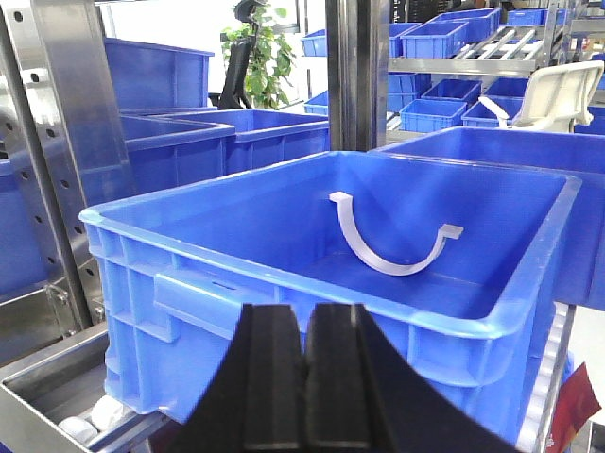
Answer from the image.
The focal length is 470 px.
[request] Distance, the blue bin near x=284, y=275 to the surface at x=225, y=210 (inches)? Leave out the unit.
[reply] 9.6
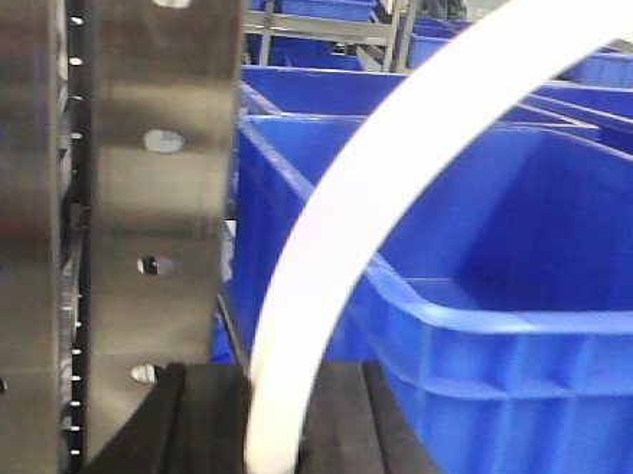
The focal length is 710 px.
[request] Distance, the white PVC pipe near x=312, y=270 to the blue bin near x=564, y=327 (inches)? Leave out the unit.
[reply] 7.2
